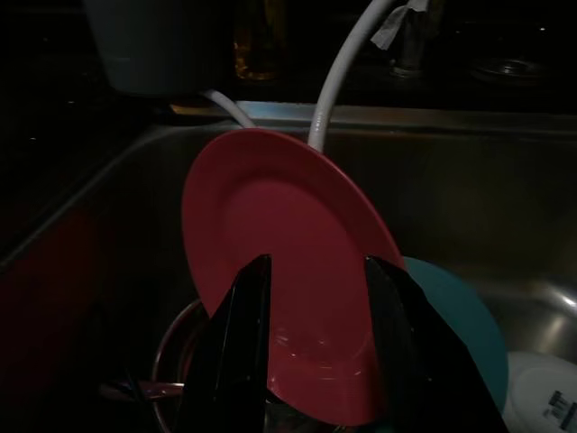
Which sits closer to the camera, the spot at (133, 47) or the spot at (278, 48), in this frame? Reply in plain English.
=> It looks like the spot at (133, 47) is nearer.
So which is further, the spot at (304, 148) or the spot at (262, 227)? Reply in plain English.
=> The spot at (262, 227) is the farther one.
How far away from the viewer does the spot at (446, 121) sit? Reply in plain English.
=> 363 millimetres from the camera.
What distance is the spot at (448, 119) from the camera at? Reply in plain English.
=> That's 364 millimetres.
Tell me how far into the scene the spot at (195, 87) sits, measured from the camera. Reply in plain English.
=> Somewhere near 347 millimetres.
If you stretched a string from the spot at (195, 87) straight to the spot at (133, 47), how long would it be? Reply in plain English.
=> I'd say 60 millimetres.
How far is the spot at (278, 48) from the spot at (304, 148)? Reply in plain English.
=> About 237 millimetres, straight-line.
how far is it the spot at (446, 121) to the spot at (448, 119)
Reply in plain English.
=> I get 3 millimetres.
